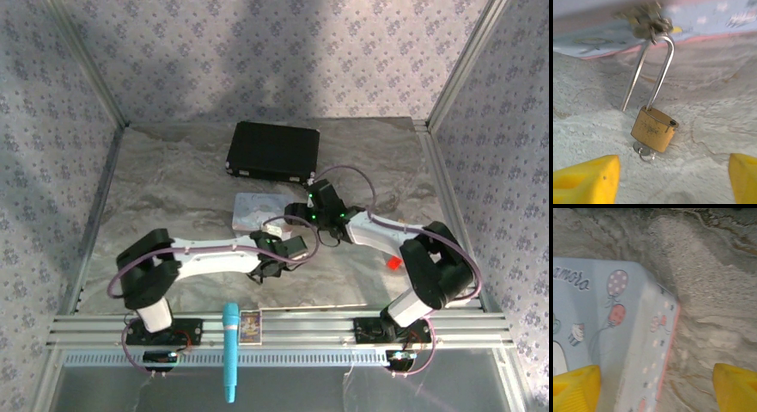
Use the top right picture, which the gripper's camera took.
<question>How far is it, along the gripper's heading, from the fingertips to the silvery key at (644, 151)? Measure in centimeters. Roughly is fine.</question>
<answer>4 cm</answer>
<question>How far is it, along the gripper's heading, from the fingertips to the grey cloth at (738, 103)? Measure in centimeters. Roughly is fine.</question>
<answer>4 cm</answer>
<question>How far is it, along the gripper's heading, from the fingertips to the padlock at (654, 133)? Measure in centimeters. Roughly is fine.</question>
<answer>3 cm</answer>
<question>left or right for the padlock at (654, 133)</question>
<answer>left</answer>
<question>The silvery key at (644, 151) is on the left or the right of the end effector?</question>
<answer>left</answer>
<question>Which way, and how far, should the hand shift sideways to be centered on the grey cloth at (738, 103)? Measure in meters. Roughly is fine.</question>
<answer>0.05 m right</answer>
